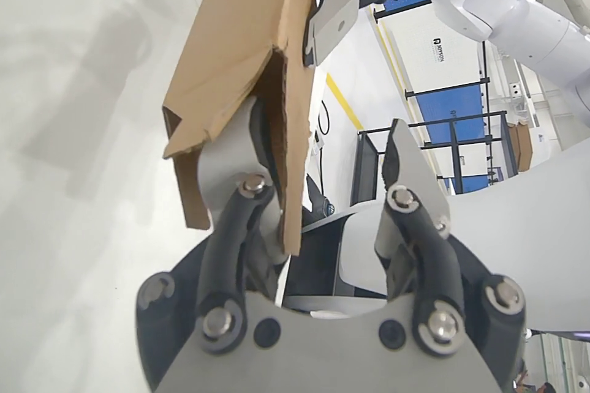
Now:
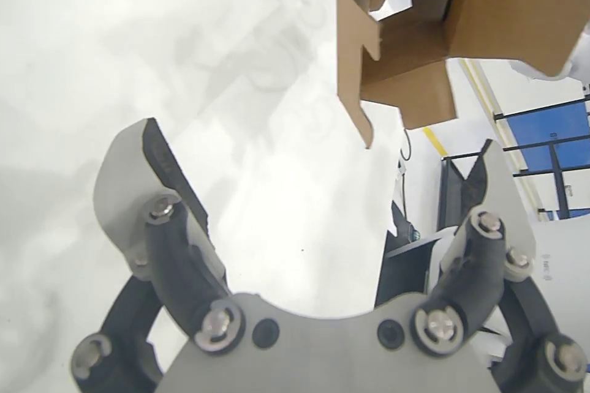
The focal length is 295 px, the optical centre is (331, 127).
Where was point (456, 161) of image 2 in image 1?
[370, 135]
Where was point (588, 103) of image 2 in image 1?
[482, 85]
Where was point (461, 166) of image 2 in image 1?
[375, 140]
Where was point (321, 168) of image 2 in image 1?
hidden
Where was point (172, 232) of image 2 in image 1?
on the gripper
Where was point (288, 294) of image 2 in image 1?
hidden
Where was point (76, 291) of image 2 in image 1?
out of view
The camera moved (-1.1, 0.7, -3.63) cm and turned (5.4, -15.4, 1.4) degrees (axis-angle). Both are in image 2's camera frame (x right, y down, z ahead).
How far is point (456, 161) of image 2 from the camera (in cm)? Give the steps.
In image 1: (370, 135)
Lens distortion: small
With the camera's turn undone = (370, 135) rotated by (-5.4, 15.4, -1.4) degrees = (457, 163)
Shift in y = 163 - 161 = 2 px, too small to triangulate
Depth by eye: about 237.8 cm
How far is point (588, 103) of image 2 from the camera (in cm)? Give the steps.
In image 1: (482, 85)
Lens distortion: too large to triangulate
Depth by eye: about 310.5 cm
